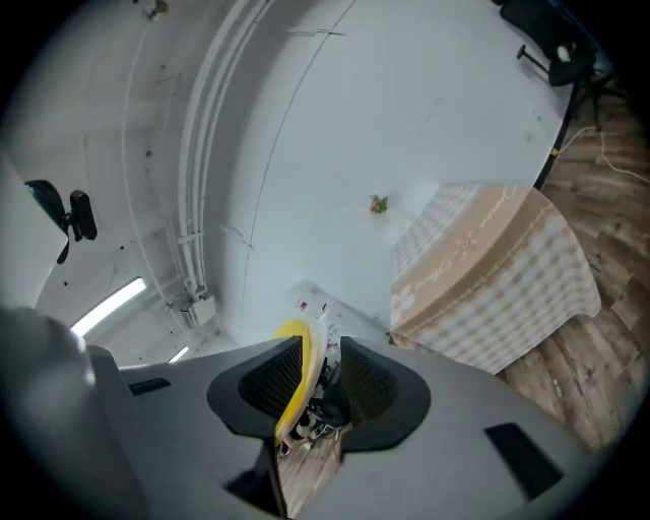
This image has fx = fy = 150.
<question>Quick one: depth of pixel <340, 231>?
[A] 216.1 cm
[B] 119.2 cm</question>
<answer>[B]</answer>
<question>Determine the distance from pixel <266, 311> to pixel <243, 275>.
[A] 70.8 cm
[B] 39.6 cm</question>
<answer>[A]</answer>
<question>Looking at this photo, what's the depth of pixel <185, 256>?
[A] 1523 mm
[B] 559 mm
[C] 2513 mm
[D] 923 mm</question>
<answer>[A]</answer>
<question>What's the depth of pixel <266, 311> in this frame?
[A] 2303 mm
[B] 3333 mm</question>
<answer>[A]</answer>
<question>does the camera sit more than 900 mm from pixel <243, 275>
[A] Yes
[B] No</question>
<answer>[A]</answer>
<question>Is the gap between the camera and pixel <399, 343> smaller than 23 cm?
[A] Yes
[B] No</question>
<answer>[B]</answer>
